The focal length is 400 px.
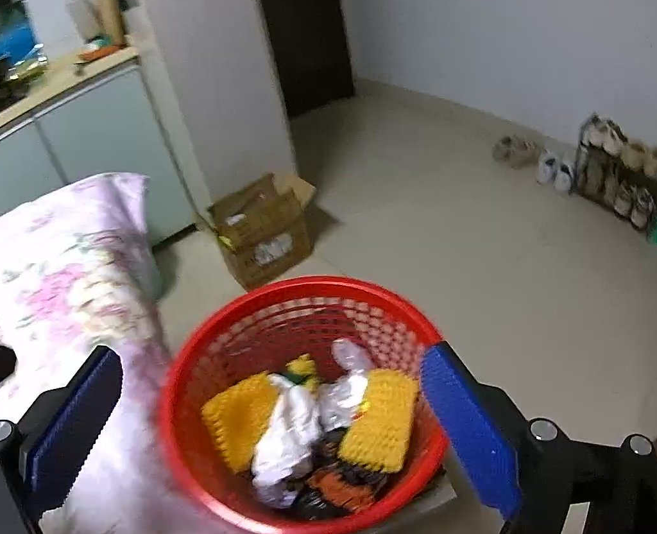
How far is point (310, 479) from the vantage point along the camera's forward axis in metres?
0.274

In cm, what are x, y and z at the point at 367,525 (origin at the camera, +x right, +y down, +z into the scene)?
(2.7, 14.5, 18.8)

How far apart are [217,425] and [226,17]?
1.029 meters

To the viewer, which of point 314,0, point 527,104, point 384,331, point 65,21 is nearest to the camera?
point 384,331

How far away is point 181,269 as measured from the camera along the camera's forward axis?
137.8 centimetres

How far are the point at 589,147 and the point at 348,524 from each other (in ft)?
5.244

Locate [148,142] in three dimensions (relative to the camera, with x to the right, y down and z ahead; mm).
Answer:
(-608, -425, 1204)

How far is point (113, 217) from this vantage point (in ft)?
1.462

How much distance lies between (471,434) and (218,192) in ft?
3.945

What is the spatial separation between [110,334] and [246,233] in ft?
2.827

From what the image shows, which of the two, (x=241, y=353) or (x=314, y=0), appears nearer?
(x=241, y=353)

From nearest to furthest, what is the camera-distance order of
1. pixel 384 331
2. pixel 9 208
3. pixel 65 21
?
pixel 384 331 < pixel 9 208 < pixel 65 21

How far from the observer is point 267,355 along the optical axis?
35.7 cm

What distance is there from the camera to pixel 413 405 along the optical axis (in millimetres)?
286

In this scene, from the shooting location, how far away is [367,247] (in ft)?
4.414

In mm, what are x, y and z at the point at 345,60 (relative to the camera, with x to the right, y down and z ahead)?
(140, -1283, 2233)

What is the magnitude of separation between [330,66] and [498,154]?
3.913 feet

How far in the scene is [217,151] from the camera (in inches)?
43.72

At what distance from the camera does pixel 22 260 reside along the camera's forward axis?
0.383 metres

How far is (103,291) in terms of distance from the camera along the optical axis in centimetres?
33.1

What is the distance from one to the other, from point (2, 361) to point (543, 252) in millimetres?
1398

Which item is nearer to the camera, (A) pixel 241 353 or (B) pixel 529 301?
(A) pixel 241 353

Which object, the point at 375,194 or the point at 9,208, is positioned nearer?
the point at 9,208
